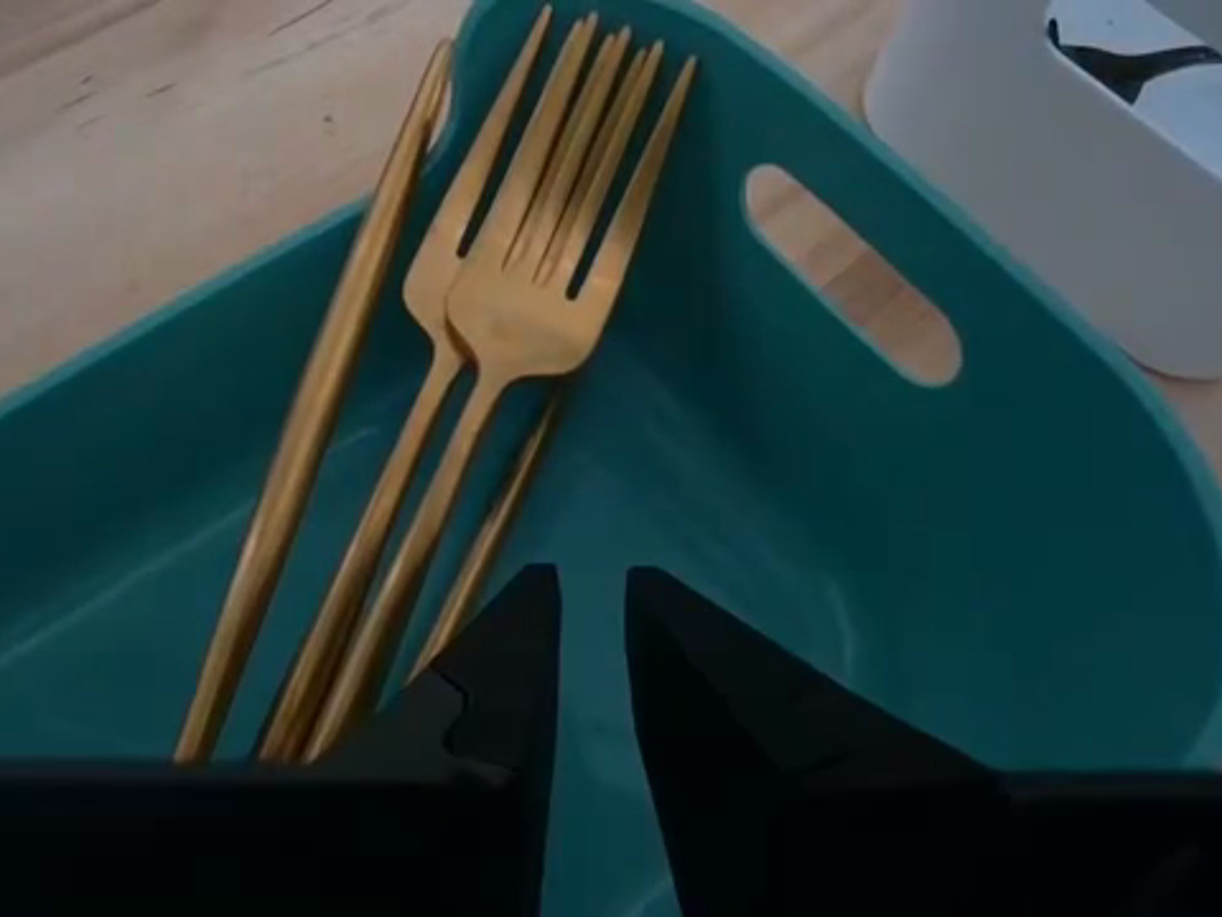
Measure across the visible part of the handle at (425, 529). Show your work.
Real span ~ 6.3 cm
Endpoints: (330, 748), (492, 377)
Span in the image = sqrt((492 - 330)**2 + (748 - 377)**2) = 405 px
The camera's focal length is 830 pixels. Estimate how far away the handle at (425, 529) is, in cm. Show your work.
Depth = focal length * real span / span in the image = 830 * 6.3 / 405 = 12.9 cm
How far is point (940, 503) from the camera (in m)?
0.14
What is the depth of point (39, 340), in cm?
18.5
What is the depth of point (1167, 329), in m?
0.20
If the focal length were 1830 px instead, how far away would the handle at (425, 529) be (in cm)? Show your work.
Depth = focal length * real span / span in the image = 1830 * 6.3 / 405 = 28.5 cm
